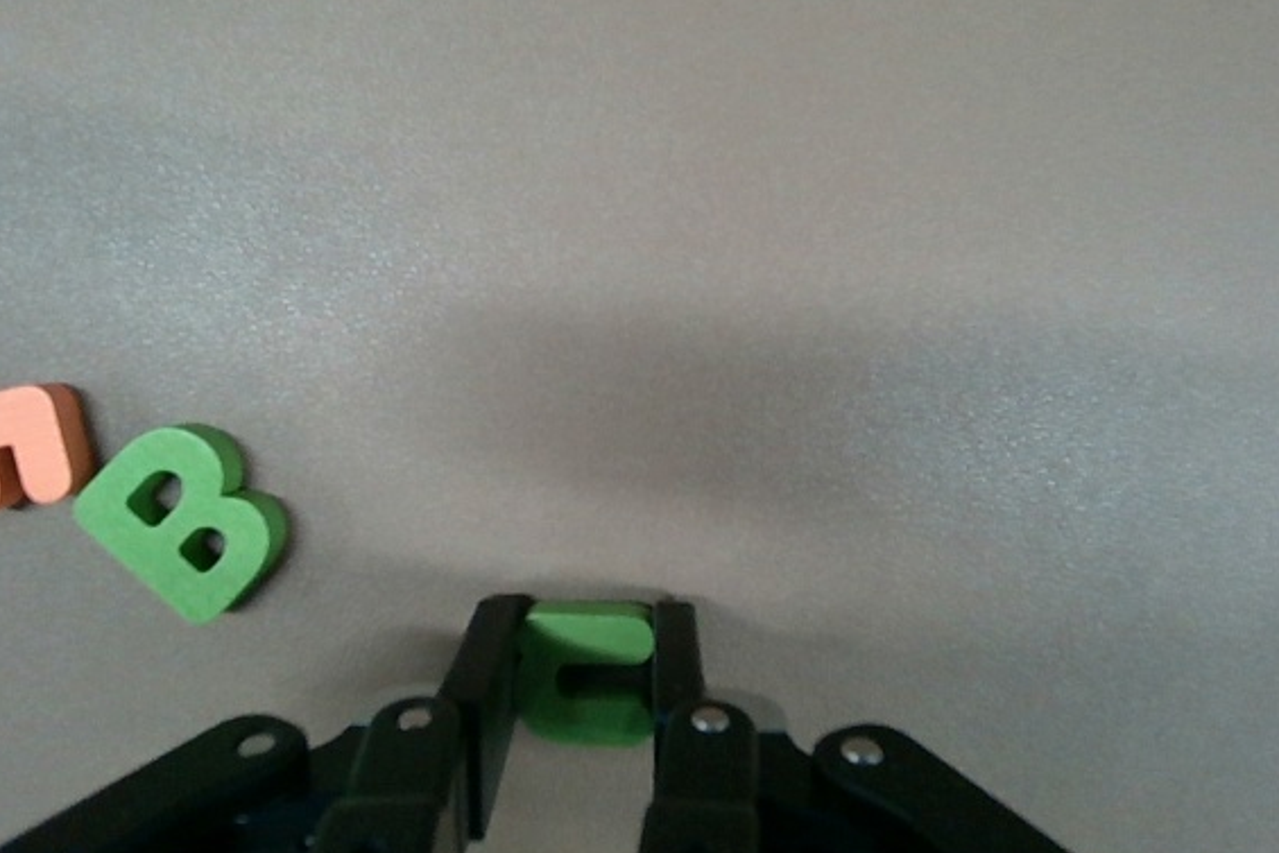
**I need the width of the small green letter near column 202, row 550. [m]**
0.032

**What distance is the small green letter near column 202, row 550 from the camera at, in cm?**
15.4

